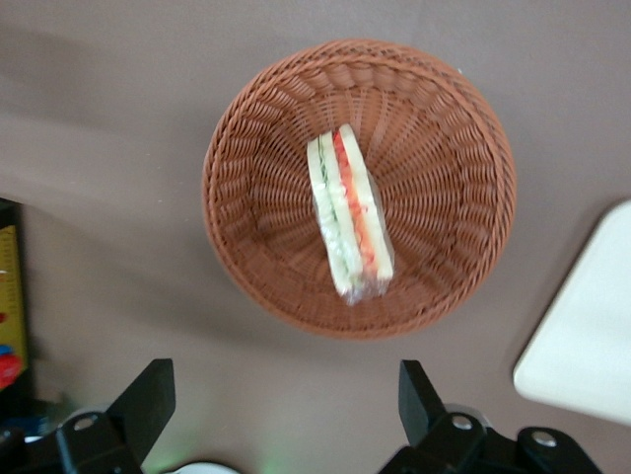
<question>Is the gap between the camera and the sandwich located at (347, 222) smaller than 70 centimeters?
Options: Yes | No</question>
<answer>Yes</answer>
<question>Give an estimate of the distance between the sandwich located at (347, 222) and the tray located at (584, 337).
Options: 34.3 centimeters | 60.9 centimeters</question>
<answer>34.3 centimeters</answer>
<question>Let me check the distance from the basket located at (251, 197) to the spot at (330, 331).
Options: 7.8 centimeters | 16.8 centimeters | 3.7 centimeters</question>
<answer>16.8 centimeters</answer>
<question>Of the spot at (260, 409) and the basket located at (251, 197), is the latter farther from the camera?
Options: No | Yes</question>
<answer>No</answer>
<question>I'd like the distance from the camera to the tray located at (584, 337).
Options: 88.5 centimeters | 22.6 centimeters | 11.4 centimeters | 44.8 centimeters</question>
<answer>44.8 centimeters</answer>
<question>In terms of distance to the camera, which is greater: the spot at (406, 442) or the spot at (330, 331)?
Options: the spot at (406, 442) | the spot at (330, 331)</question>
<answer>the spot at (406, 442)</answer>
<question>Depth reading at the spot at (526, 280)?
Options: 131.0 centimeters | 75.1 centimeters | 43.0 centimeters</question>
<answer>43.0 centimeters</answer>
